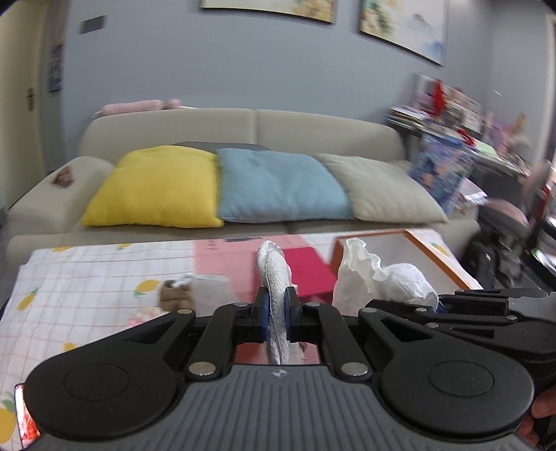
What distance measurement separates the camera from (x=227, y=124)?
126.8 cm

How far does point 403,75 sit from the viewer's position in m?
1.472

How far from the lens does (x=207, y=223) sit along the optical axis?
27.26 inches

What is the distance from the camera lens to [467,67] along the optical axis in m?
1.476

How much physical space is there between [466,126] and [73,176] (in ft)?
8.123

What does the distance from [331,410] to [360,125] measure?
166.9 cm

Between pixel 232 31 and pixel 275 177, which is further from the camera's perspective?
pixel 232 31

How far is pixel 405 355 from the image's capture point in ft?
0.200

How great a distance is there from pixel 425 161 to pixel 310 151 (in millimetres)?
628

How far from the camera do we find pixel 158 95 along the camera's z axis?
1.233 meters

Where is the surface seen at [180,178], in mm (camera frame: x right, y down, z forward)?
(-298, -161, 728)

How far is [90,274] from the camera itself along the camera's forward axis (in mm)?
494

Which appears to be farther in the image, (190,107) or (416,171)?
(190,107)

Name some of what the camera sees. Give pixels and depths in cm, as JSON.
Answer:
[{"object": "sofa", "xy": [312, 125], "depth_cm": 138.3}]

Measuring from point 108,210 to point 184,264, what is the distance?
316 millimetres

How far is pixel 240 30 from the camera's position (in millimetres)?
1144

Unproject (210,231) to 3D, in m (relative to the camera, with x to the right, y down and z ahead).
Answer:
(-0.198, -0.003, 0.725)

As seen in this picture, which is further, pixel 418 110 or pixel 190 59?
pixel 418 110
